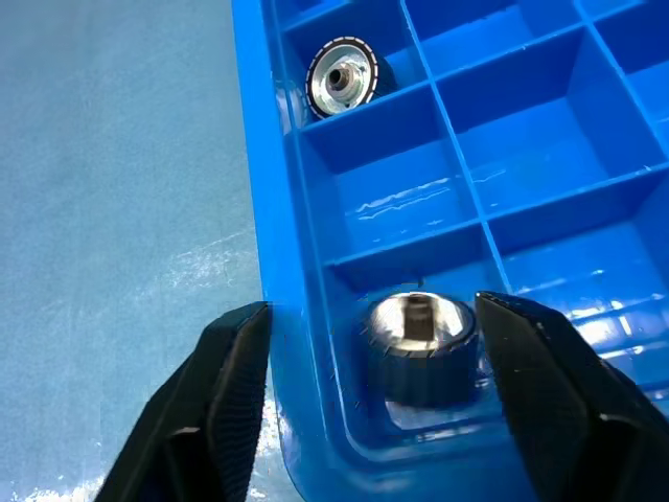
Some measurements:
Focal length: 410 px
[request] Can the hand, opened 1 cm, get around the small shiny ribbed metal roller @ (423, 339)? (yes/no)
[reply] no
